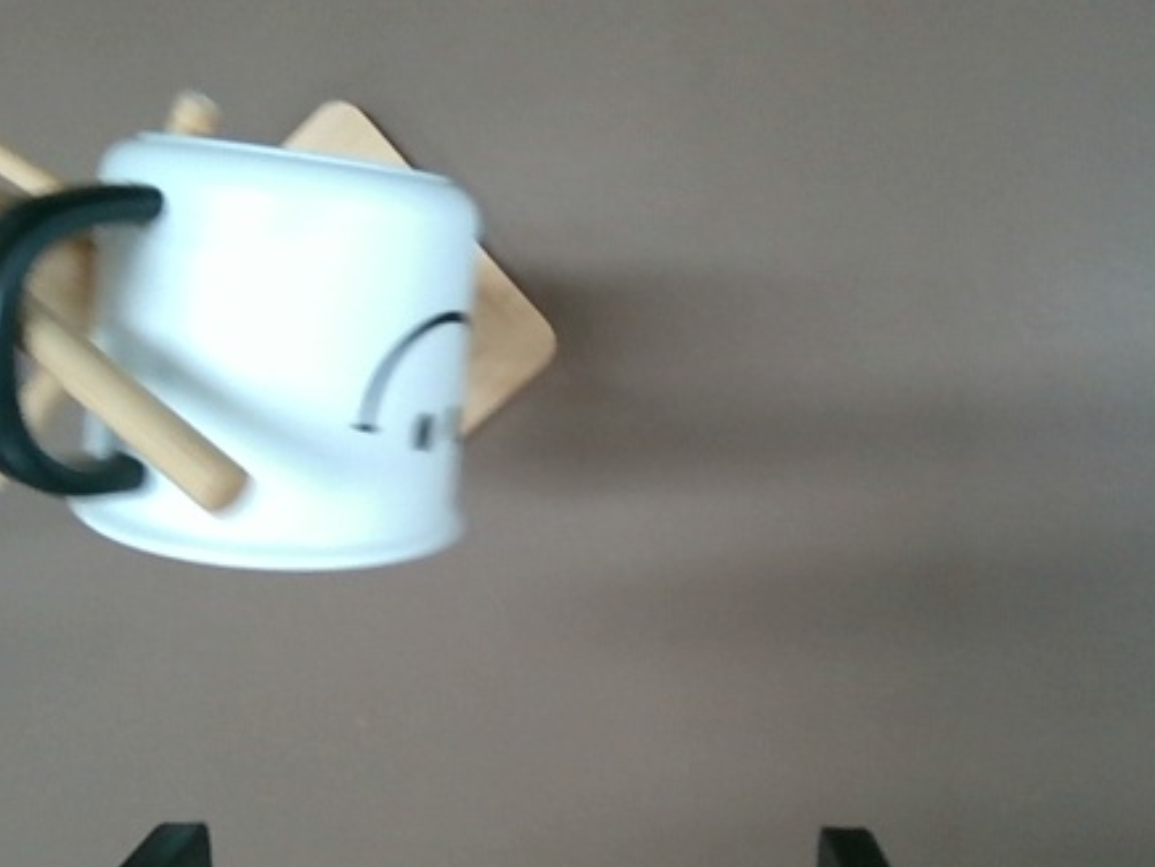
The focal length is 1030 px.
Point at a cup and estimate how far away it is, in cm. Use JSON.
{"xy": [282, 290], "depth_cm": 22.0}
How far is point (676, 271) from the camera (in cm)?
49.8
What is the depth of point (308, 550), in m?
0.23
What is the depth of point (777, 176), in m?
0.49
